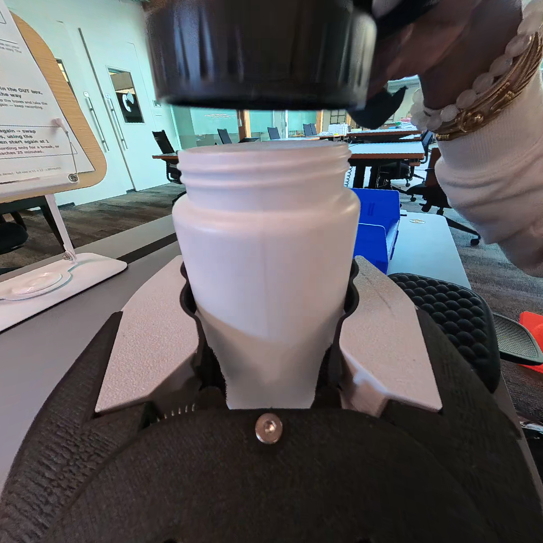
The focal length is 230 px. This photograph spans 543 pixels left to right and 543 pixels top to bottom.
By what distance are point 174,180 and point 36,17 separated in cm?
266.9

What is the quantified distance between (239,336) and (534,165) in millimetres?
260

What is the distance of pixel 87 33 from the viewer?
351.2 cm

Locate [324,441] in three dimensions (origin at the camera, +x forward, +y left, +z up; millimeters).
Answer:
(47, -11, -35)

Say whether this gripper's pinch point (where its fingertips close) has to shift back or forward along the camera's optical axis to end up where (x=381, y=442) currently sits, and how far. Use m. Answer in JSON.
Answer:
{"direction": "back", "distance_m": 0.097}

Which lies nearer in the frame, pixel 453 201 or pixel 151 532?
pixel 151 532

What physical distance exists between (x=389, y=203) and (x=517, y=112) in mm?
300

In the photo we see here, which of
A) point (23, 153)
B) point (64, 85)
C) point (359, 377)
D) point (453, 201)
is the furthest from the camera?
point (64, 85)

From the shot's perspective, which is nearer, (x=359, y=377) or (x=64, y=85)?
(x=359, y=377)

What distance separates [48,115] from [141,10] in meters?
6.114

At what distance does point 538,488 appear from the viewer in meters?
0.146

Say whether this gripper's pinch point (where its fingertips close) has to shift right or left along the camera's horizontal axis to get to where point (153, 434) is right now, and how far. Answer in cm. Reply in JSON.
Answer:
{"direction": "left", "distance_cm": 2.4}

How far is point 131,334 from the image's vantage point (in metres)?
0.076

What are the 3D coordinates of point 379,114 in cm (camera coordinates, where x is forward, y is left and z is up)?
(15.0, -7.1, 10.3)

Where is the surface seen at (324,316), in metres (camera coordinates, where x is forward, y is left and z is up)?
(0.085, -0.020, -0.017)

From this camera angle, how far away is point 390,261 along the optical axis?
41.0 centimetres

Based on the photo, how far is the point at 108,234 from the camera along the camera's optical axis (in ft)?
8.552

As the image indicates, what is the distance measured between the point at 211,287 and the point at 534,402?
1.362m

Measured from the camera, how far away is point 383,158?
4.967 feet

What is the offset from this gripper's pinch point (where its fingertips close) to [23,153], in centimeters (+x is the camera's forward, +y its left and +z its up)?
(17.6, 34.8, 15.5)

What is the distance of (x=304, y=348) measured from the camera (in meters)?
0.088

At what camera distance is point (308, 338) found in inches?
3.40

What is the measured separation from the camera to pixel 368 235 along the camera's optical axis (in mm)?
295

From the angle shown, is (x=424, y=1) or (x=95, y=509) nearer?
(x=95, y=509)

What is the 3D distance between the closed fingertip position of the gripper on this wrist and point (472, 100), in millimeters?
179

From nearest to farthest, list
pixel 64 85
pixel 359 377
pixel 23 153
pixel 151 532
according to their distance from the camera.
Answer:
pixel 151 532, pixel 359 377, pixel 23 153, pixel 64 85
